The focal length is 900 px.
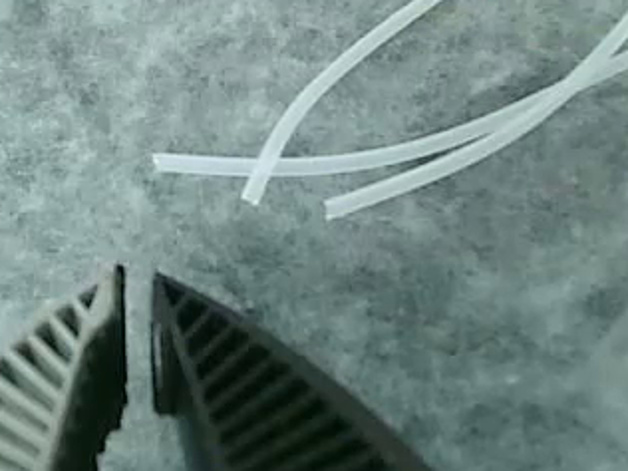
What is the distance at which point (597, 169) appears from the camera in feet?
0.552

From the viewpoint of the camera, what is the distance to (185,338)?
0.117 metres

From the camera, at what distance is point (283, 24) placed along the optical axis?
0.171 meters

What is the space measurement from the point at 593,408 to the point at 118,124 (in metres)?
0.098

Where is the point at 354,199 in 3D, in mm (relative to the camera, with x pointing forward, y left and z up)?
(165, -7, 7)

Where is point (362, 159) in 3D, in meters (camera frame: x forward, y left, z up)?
(0.167, -0.009, 0.014)

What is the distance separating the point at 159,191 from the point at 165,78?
22 mm

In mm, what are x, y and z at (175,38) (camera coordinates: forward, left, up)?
(169, 27, 38)

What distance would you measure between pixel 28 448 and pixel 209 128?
8.4 centimetres

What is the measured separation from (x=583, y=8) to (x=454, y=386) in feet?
0.248

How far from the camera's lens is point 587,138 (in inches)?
6.67

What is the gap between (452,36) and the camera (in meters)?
0.172

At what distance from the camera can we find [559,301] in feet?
0.535

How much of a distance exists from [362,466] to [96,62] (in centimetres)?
10.4

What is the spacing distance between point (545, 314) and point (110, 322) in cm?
8.0

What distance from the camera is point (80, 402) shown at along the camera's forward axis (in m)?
0.104

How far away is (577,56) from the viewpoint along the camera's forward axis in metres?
0.172

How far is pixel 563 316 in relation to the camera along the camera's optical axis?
163 mm
